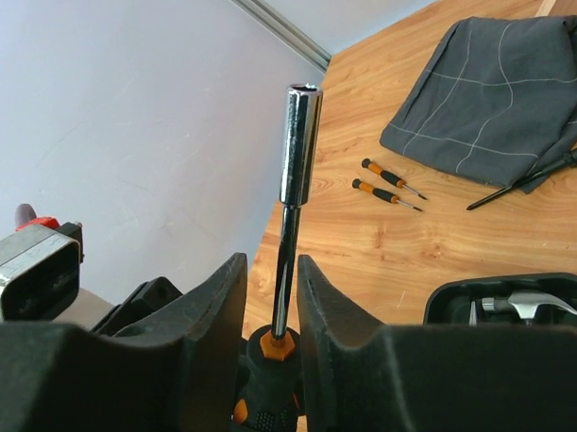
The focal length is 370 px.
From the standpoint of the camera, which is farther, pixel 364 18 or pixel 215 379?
pixel 364 18

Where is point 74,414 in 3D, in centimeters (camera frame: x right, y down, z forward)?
(-2.2, 2.1, 3.8)

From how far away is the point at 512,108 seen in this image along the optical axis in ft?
1.255

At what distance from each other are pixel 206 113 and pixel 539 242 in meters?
0.625

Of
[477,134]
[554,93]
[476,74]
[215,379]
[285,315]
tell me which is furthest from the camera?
[476,74]

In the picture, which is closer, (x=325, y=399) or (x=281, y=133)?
(x=325, y=399)

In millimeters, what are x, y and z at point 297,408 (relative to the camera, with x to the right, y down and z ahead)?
(5, 94, 178)

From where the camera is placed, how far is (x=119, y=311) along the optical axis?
189 millimetres

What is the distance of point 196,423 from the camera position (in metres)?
0.075

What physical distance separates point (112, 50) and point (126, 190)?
25.4cm

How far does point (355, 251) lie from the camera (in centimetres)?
52.3

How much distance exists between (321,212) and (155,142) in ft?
1.143

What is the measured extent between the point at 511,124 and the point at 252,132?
0.538 meters

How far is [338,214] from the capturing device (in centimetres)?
58.9

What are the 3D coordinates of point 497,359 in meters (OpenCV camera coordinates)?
(0.018, 0.013, 0.032)

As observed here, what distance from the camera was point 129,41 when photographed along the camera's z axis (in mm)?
675

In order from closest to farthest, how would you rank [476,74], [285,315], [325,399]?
[325,399]
[285,315]
[476,74]

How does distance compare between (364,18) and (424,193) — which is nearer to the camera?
(424,193)

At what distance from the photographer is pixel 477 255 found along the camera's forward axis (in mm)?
375

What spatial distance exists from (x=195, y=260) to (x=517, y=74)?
2.020 ft

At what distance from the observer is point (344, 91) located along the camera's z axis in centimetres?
74.0

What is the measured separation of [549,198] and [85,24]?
2.439ft

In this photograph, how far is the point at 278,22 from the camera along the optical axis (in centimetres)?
81.3
